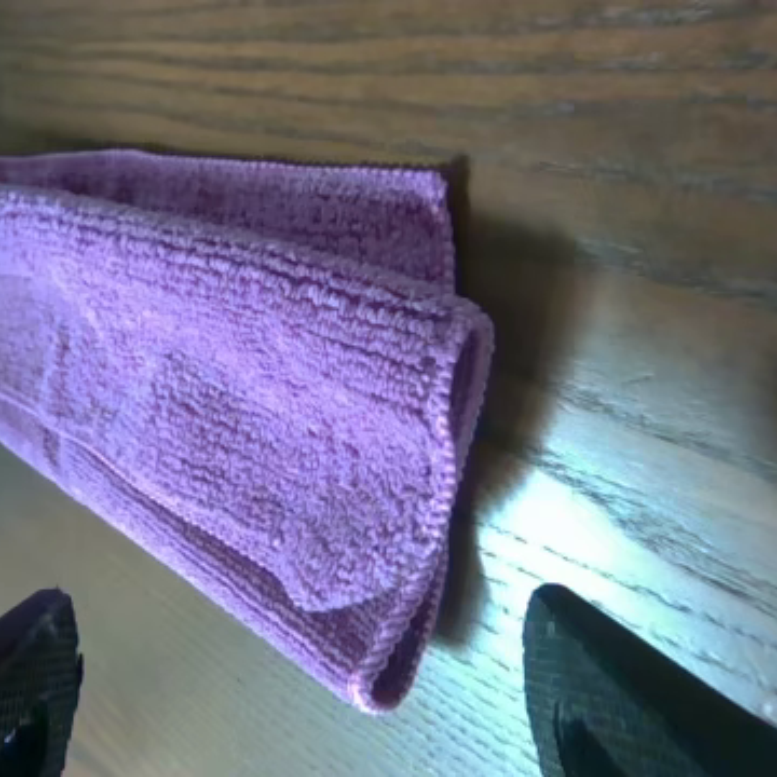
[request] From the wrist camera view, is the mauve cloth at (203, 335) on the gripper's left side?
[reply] Yes
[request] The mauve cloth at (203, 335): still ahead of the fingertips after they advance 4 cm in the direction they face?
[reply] Yes
